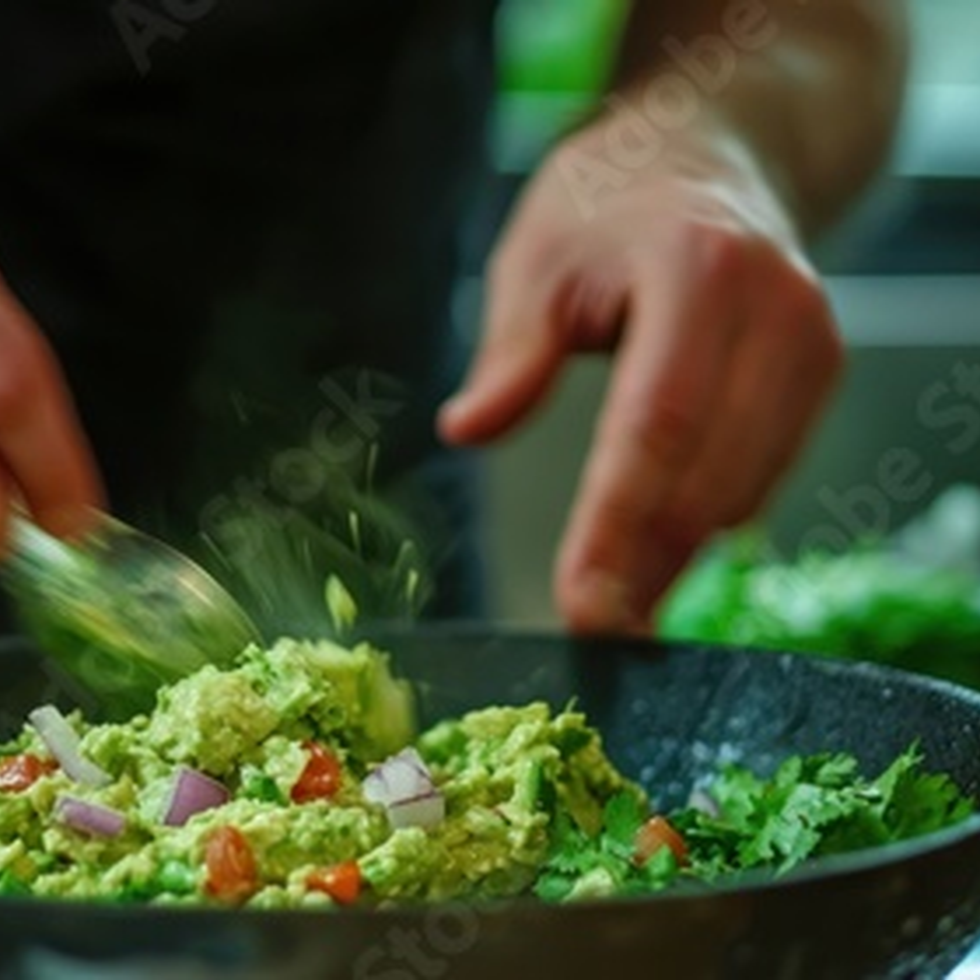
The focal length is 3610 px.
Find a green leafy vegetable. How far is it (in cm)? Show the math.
Pixel: (754, 827)
Endpoints: (544, 869), (953, 785)
Span in pixels = sqrt((953 - 544)^2 + (869 - 785)^2) = 418 px
Physical span: about 10.2 cm
Distance = focal length * physical span / span in pixels = 3610 * 10.2 / 418 = 88.1 cm
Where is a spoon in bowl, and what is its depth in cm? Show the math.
Pixel: (120, 610)
Endpoints: (1, 565), (236, 656)
Span in pixels = sqrt((236 - 1)^2 + (656 - 565)^2) = 252 px
Physical span: about 6.6 cm
Distance = focal length * physical span / span in pixels = 3610 * 6.6 / 252 = 94.5 cm
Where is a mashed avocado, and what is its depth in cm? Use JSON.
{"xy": [271, 796], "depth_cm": 86.4}
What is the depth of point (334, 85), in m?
1.186
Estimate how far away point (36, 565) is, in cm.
92.5
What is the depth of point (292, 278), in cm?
118.4
